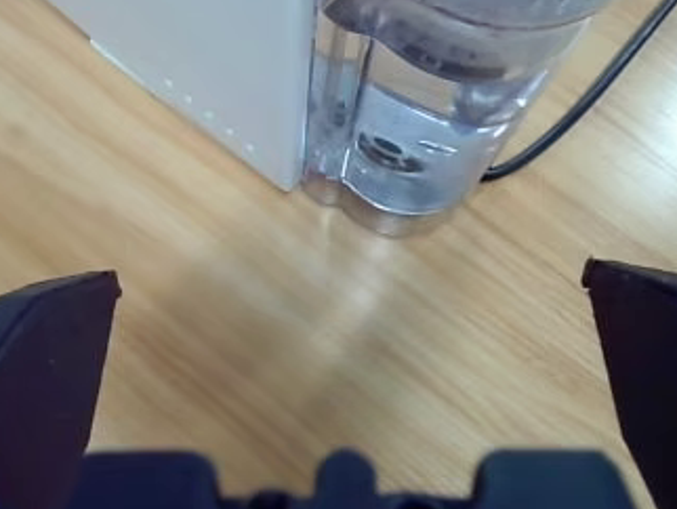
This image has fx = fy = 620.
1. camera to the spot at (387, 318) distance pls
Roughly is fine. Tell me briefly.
The estimated depth of the spot at (387, 318) from the camera is 28 cm.
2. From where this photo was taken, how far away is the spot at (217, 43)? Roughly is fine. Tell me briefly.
The distance between the lens and the spot at (217, 43) is 23 cm.
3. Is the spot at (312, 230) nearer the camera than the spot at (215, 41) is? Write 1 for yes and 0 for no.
0
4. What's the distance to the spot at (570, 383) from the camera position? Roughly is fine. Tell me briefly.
From where the picture was taken, the spot at (570, 383) is about 28 cm away.
